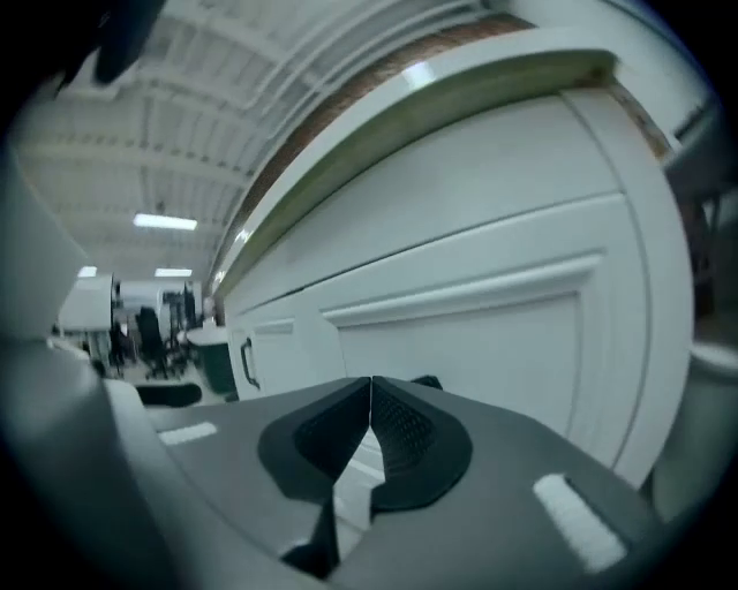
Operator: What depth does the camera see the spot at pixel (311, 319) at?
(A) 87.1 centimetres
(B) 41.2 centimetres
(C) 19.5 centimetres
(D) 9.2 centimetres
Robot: (C)
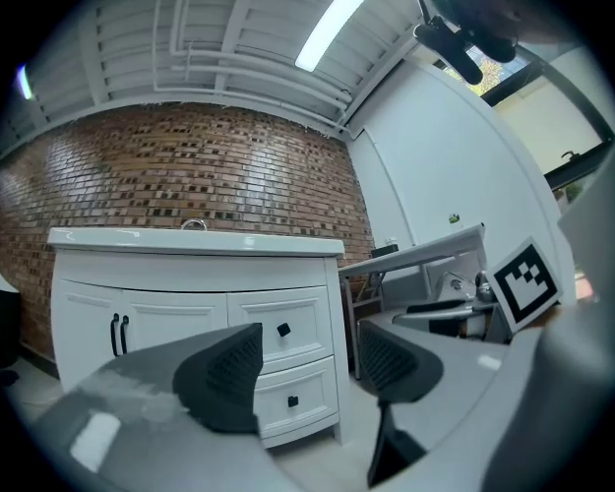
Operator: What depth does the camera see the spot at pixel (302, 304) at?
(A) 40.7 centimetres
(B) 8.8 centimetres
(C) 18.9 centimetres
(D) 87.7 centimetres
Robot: (A)
